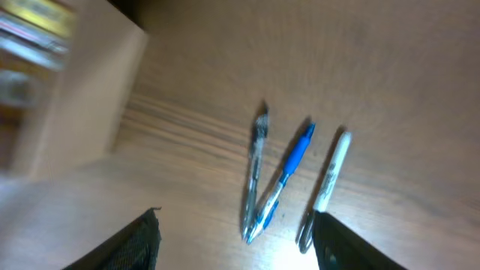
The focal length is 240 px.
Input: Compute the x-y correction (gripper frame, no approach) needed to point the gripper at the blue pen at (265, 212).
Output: The gripper should go 2.9 centimeters right and 11.5 centimeters down.
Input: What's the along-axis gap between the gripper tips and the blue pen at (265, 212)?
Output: The blue pen at (265, 212): 13.2 centimeters.
